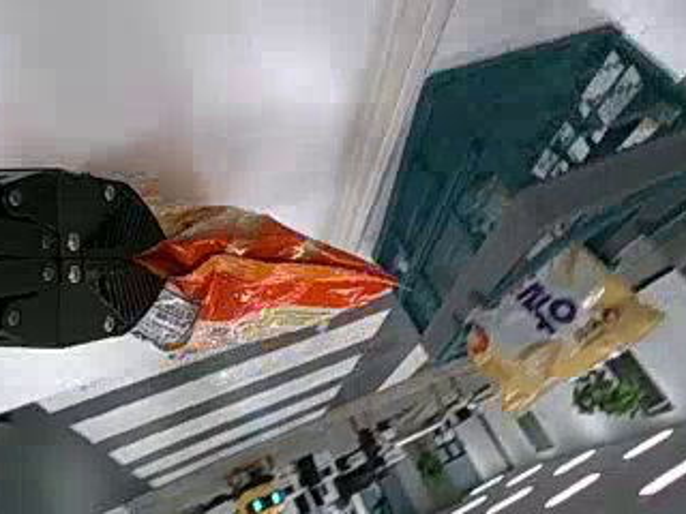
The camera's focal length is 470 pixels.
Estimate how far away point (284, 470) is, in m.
8.367
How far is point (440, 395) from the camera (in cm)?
695.5
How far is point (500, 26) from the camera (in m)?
0.353
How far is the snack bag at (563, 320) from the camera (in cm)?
48.1
